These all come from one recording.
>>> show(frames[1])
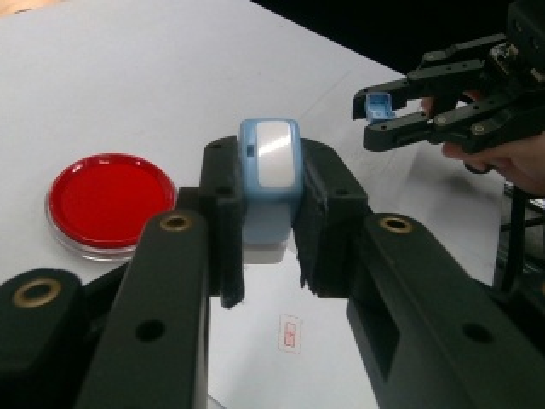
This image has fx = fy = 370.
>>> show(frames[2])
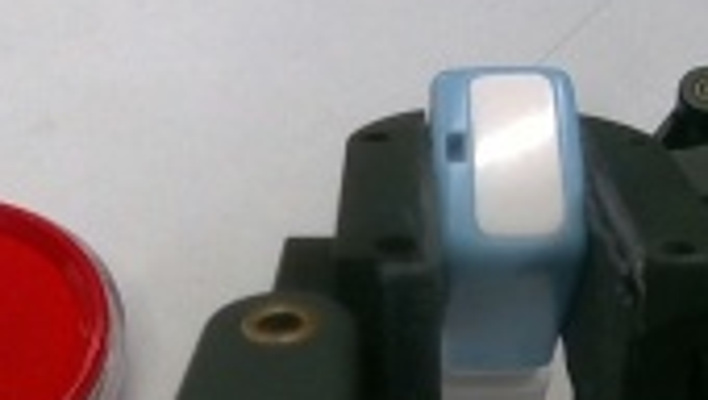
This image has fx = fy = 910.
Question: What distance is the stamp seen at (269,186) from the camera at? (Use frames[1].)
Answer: Close to 9.8 cm.

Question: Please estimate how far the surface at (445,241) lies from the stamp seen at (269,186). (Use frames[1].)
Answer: About 24.9 cm.

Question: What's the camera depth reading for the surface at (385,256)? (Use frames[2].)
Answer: 8.5 cm from the camera.

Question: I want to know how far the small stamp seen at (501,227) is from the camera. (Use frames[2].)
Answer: The depth is 9.7 cm.

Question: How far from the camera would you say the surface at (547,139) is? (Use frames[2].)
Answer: 10.1 cm from the camera.

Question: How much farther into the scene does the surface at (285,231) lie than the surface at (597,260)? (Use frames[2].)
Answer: The gap is 15.4 cm.

